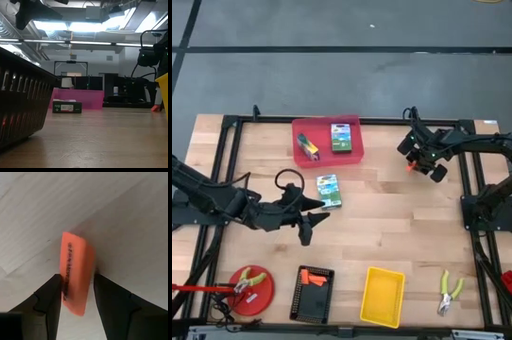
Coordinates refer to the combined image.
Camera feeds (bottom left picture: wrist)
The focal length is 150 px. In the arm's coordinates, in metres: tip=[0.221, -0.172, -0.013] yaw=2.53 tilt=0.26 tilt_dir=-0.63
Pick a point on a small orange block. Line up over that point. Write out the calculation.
Small orange block: at (75, 277)
Where the gripper would land: (80, 281)
Gap right in the image ≈ -0.001 m
Gap up in the image ≈ 0.009 m
Image right, in the arm's axes = (cos(yaw), sin(yaw)) = (cos(2.53), sin(2.53)) = (-0.819, 0.574)
Image up, in the arm's axes = (-sin(yaw), cos(yaw)) = (-0.574, -0.819)
Move = gap right * image right + gap up * image up = -0.001 * (-0.819, 0.574) + 0.009 * (-0.574, -0.819) = (-0.004, -0.008) m
New position = tip + move = (0.221, -0.172) + (-0.004, -0.008) = (0.217, -0.180) m
Length of the move = sqrt((-0.004)^2 + (-0.008)^2) = 0.009 m
Lined up to begin with (within 0.02 m)? 0.009 < 0.02, so yes
